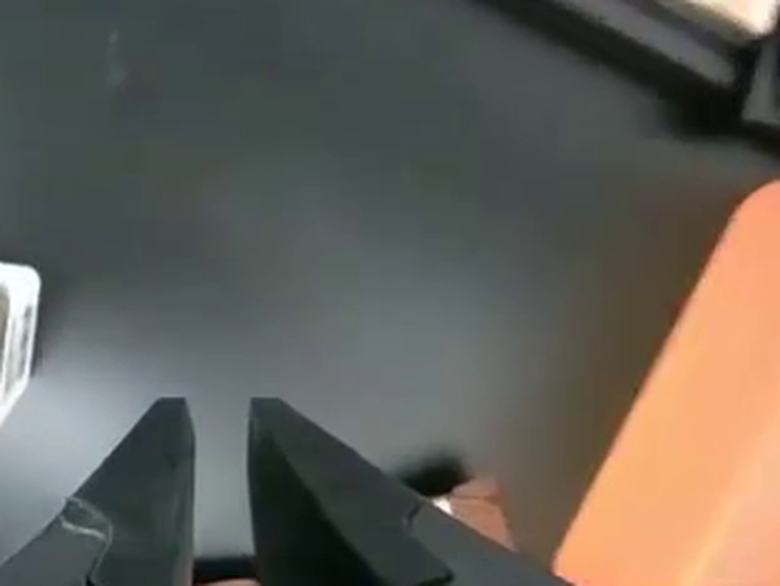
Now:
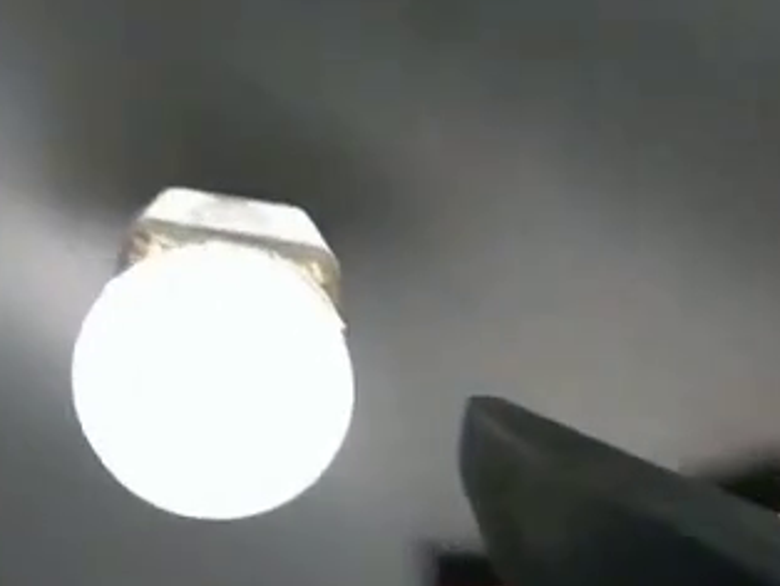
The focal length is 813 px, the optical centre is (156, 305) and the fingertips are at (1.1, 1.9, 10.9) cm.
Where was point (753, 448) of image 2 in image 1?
[431, 437]
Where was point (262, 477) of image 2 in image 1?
out of view
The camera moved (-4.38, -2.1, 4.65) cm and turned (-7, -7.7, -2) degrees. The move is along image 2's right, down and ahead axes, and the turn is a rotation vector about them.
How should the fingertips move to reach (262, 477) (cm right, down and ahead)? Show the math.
In image 1: out of view, so can't triangulate
Depth ≈ 13.3 cm
Right of the camera = (x - centre x) · depth / focal length = (262 - 156) · 13.3 / 813 = 1.7 cm
Down from the camera = (y - centre y) · depth / focal length = (477 - 305) · 13.3 / 813 = 2.8 cm
From the fingertips = (right, down, depth) - fingertips = (1.7, 2.8, 13.3) - (1.1, 1.9, 10.9) = (0.6, 0.9, 2.4) cm
Is that point where the fingertips would close? no
